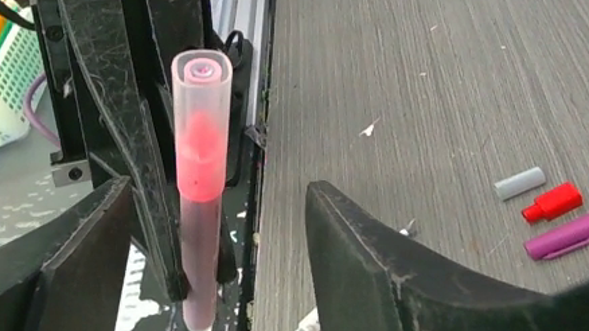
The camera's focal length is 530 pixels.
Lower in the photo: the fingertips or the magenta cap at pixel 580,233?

the magenta cap at pixel 580,233

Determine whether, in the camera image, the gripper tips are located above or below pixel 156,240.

above

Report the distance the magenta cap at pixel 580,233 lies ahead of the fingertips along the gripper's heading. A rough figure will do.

7 centimeters

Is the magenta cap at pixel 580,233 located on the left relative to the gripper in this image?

no

